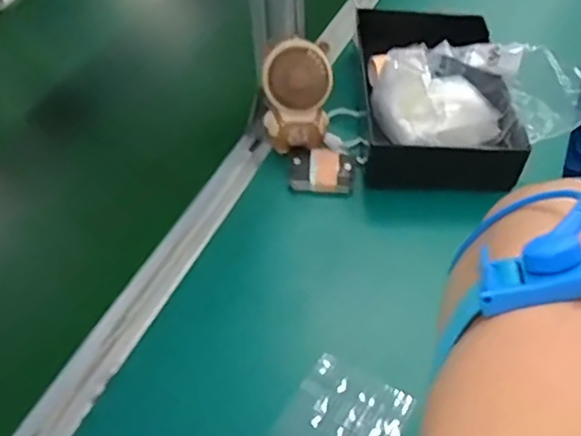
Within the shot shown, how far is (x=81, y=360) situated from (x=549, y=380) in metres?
0.42

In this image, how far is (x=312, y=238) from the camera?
21.49 inches

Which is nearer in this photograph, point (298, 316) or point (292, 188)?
point (298, 316)

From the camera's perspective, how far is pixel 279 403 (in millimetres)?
449

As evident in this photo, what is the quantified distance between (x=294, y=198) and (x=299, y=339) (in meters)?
0.15

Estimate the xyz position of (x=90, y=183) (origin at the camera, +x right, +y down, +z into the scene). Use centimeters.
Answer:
(-25.1, -4.1, 77.9)

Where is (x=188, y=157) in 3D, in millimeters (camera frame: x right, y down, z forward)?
(-132, -78, 806)

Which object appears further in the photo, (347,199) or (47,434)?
(347,199)

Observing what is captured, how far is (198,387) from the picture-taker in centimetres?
45.4

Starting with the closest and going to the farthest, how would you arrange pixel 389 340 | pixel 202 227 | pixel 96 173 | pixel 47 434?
pixel 47 434 → pixel 389 340 → pixel 202 227 → pixel 96 173

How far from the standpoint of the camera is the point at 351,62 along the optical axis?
68.2cm

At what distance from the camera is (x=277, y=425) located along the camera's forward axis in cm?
43.6

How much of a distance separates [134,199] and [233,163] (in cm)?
22.5

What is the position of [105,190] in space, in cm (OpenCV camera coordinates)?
(-23.4, -3.2, 78.4)

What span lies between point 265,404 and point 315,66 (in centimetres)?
32.2

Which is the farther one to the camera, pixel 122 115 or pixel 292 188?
pixel 122 115

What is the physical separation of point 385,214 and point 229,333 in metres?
0.20

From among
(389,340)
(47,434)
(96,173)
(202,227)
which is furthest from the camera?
(96,173)

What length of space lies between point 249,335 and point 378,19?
414 millimetres

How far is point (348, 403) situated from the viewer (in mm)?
441

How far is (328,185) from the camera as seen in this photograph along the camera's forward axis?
22.97 inches

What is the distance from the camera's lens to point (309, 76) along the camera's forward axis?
0.58 m

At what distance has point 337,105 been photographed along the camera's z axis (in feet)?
2.22
